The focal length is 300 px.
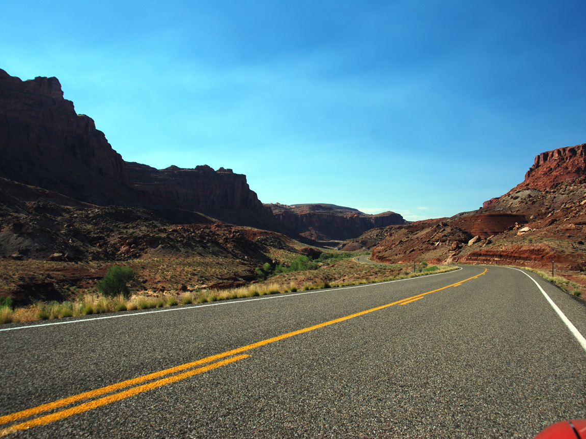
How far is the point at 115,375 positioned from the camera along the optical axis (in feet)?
10.8

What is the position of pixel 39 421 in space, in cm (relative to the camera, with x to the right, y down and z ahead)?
(-208, 166, 237)

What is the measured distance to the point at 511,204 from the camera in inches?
3114

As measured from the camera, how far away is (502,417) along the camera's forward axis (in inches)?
110

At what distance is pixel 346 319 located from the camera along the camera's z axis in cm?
644

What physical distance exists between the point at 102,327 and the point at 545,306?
1207cm

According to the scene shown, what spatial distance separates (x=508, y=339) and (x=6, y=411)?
695cm

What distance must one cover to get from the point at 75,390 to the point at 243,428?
185cm

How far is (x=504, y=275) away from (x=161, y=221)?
64070 millimetres

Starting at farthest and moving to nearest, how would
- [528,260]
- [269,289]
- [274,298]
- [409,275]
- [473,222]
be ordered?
[473,222]
[528,260]
[409,275]
[269,289]
[274,298]

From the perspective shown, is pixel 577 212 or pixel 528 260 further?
pixel 577 212

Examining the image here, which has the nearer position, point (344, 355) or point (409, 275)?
point (344, 355)

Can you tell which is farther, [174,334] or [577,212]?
[577,212]

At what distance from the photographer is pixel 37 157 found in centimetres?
7065

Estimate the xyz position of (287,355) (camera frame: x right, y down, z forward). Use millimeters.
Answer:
(-77, 1916, 4142)

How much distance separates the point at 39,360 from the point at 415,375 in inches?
187

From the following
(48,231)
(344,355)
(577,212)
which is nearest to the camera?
(344,355)

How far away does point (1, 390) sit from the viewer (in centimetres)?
285

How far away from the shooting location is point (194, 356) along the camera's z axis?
3964 millimetres

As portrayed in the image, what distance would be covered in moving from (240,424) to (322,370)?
143cm

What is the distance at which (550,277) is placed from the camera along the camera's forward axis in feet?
73.6

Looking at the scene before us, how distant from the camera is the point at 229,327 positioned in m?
5.60

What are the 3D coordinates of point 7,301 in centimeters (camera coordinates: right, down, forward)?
(-1655, 481, 1672)
